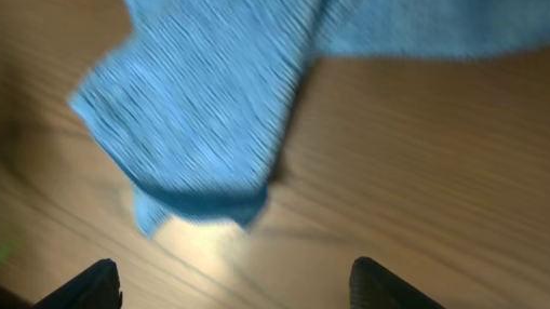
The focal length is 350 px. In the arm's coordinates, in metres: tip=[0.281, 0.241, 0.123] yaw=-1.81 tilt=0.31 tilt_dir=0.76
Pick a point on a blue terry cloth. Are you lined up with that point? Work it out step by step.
Blue terry cloth: pixel (182, 102)
Going straight down, the gripper lands at: (287, 158)
Error right in the picture ≈ -0.060 m
Error up in the picture ≈ 0.036 m
Picture right, in the arm's axes = (cos(yaw), sin(yaw)) = (cos(-1.81), sin(-1.81)) = (-0.237, -0.972)
Picture up, in the arm's axes = (-sin(yaw), cos(yaw)) = (0.972, -0.237)
Move = error right * picture right + error up * picture up = -0.060 * (-0.237, -0.972) + 0.036 * (0.972, -0.237) = (0.049, 0.050) m
Goal = tip + move = (0.281, 0.241) + (0.049, 0.050) = (0.330, 0.291) m
Length of the move = sqrt(0.049^2 + 0.050^2) = 0.070 m
Lined up (within 0.02 m)? 0.070 >= 0.02, so no
